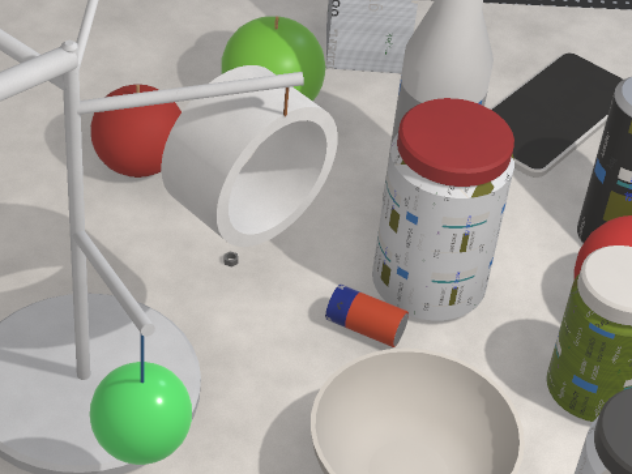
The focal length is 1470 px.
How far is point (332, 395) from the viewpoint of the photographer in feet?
2.970

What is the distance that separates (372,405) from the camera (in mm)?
928

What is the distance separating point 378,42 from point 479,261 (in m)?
0.277

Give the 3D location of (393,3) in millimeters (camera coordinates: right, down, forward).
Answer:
(61, -183, 1155)

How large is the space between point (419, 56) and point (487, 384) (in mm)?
224

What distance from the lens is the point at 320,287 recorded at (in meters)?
1.021

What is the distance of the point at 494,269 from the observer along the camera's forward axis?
1048mm

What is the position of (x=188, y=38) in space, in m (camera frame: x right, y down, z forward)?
(-0.105, -0.164, 1.216)

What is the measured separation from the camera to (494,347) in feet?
3.260

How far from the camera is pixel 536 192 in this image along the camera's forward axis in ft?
3.646

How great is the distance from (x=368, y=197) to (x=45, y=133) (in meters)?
0.251

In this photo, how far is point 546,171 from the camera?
1.123 m

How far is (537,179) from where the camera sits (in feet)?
3.682

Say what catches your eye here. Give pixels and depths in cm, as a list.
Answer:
- phone [556,111]: 117.1 cm
- bowl [415,438]: 92.7 cm
- ball [140,413]: 79.0 cm
